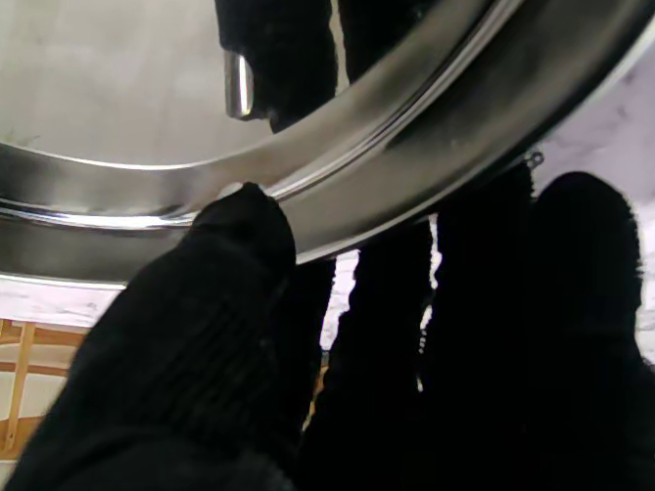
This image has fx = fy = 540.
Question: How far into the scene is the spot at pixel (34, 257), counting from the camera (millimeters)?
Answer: 146

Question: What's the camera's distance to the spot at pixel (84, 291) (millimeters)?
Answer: 282

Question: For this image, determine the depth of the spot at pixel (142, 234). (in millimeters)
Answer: 152

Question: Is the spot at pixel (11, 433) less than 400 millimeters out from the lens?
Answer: Nope.

